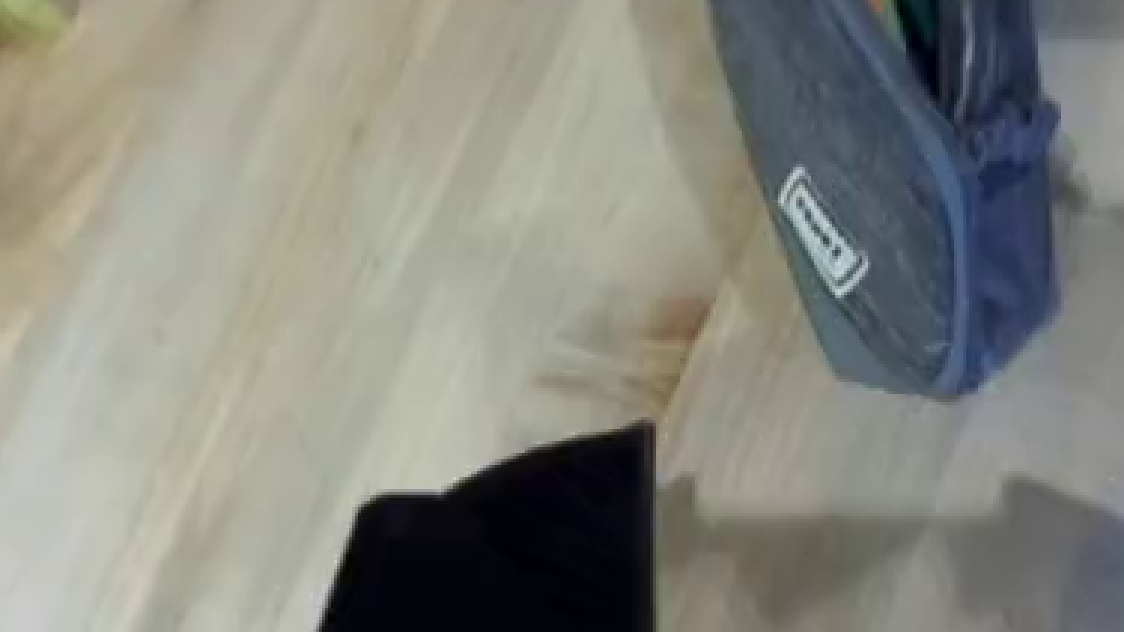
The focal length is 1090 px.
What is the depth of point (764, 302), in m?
0.366
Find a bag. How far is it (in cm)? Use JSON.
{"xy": [895, 165], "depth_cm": 28.0}
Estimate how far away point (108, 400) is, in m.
0.386
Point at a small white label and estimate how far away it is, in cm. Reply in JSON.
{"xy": [830, 248], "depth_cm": 32.2}
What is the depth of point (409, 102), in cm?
39.6
